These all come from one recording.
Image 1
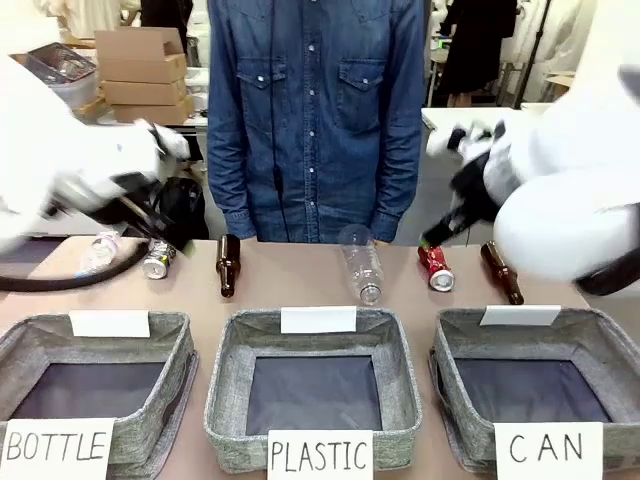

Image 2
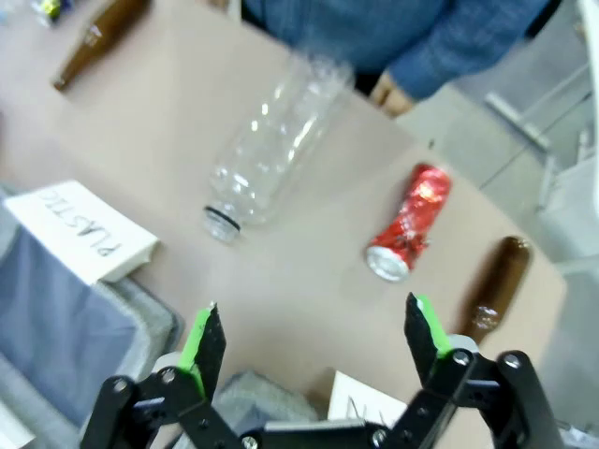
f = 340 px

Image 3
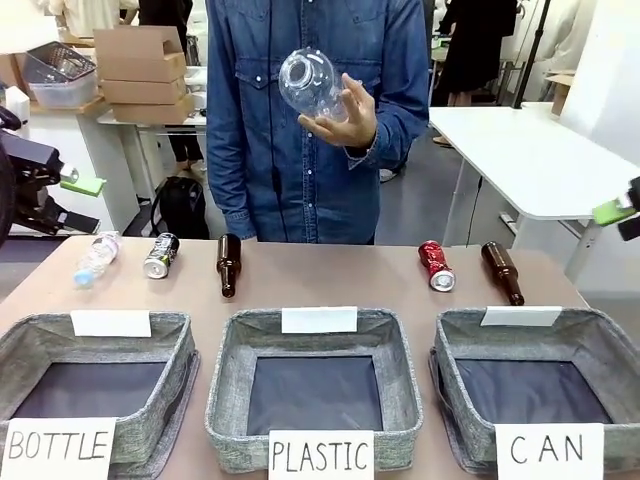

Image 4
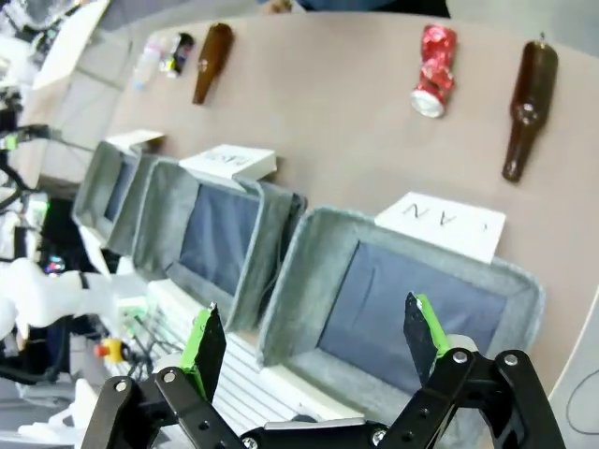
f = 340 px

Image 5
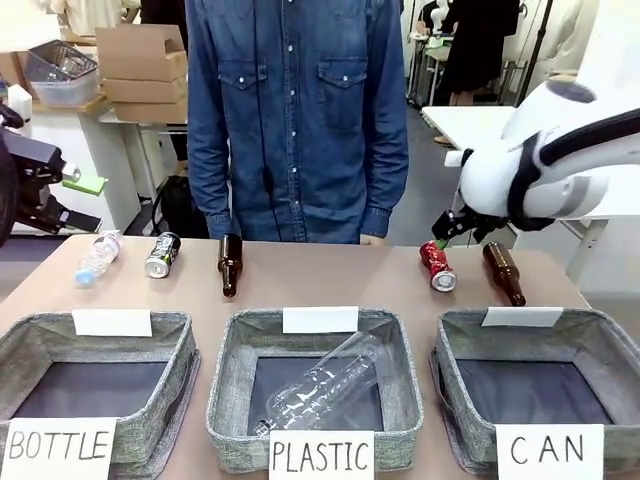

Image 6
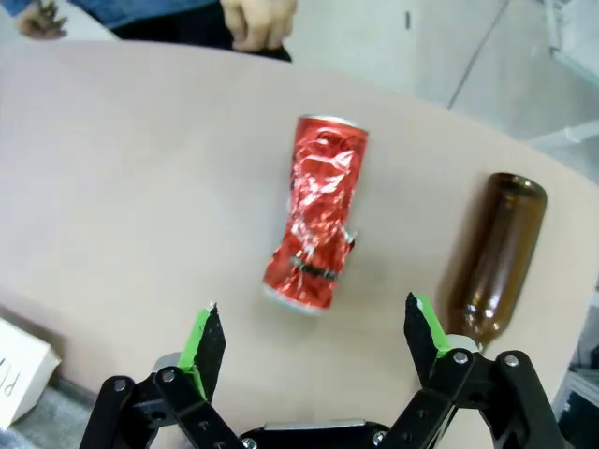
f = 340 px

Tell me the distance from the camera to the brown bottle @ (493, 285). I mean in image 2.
around 14 inches
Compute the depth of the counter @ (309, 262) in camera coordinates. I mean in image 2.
around 14 inches
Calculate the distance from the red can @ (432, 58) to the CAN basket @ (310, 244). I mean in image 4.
around 12 inches
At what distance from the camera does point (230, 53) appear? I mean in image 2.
around 16 inches
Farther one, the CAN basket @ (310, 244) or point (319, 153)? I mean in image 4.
point (319, 153)
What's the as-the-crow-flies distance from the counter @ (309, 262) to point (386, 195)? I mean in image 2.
around 5 inches
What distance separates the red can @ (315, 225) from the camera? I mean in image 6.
around 9 inches
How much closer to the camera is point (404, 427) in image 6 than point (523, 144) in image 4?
10 inches
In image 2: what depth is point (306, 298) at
around 14 inches
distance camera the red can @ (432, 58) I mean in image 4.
around 16 inches
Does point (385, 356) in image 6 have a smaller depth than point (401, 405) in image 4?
yep
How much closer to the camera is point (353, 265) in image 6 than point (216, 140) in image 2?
5 inches
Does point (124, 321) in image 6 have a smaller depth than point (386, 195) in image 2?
yep
